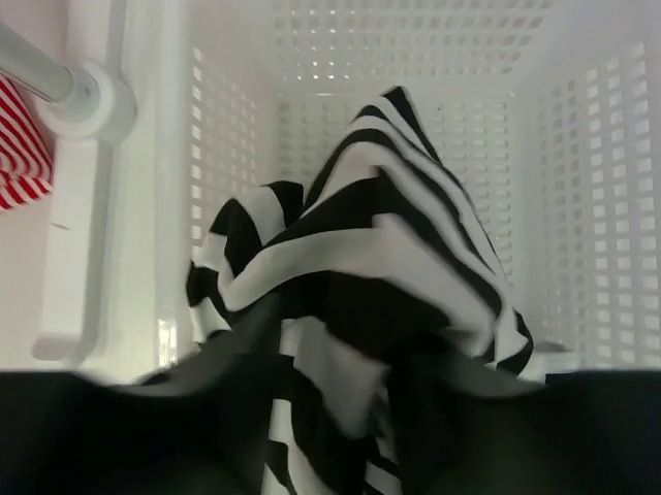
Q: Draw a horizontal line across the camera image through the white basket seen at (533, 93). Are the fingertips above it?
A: No
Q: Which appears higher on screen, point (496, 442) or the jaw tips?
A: The jaw tips
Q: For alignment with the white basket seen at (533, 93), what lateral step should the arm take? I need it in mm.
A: Right: 144 millimetres
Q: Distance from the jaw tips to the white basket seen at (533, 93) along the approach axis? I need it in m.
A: 0.188 metres
